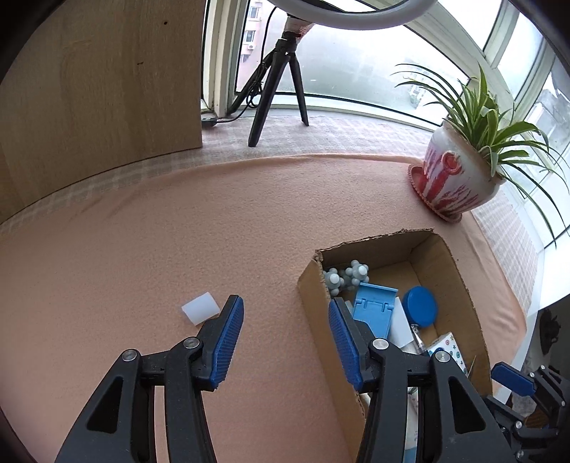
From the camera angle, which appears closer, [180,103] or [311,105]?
[180,103]

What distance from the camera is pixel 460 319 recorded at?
0.183m

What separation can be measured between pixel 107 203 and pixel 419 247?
1.336 feet

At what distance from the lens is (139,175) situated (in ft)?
0.830

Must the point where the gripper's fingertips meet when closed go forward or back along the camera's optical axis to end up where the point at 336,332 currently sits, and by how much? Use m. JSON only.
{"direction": "back", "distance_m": 0.034}

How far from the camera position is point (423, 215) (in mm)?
324

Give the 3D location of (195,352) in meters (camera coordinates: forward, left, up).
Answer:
(0.069, 0.033, -0.040)

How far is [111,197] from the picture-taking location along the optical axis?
223 millimetres

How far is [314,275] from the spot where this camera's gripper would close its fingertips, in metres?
0.043

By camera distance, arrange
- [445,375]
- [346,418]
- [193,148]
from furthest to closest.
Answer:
[193,148] → [346,418] → [445,375]

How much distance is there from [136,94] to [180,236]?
0.696 feet

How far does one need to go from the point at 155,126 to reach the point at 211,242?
0.657ft

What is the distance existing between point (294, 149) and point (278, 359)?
1.006 feet

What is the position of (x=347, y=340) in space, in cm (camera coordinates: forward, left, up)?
(8.0, -2.5, -3.9)

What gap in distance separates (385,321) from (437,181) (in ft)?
0.901

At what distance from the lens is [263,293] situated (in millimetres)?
206

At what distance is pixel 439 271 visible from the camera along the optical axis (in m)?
0.213

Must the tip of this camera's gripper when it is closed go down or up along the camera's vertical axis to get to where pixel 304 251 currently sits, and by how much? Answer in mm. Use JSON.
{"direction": "up", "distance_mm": 26}

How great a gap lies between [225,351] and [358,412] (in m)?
0.108

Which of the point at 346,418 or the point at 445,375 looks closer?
the point at 445,375

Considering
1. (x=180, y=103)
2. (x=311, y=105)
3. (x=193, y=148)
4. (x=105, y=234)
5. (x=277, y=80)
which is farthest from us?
(x=311, y=105)

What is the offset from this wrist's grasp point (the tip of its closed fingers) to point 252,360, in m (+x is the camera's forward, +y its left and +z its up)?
(0.041, 0.029, -0.068)

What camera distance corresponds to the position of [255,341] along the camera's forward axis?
0.595 ft

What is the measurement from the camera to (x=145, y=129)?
0.236 m

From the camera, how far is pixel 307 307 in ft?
0.638

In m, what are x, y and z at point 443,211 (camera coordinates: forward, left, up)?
(0.329, -0.293, 0.059)

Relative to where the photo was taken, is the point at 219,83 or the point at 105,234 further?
the point at 219,83
